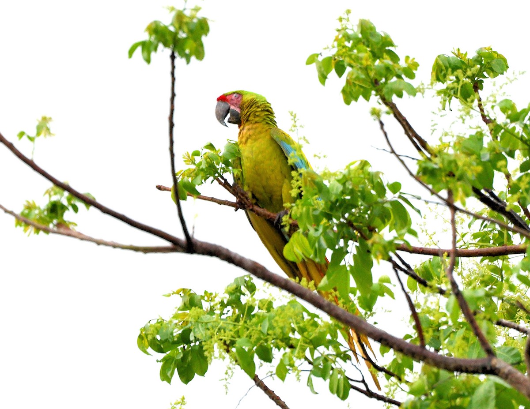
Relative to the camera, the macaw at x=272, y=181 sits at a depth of 189 cm.
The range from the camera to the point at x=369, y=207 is 124 cm.
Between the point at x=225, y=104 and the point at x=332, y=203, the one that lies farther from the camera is the point at x=225, y=104.
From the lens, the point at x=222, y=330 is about 136 cm away.
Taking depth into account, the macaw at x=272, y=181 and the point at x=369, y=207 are 67 cm apart.
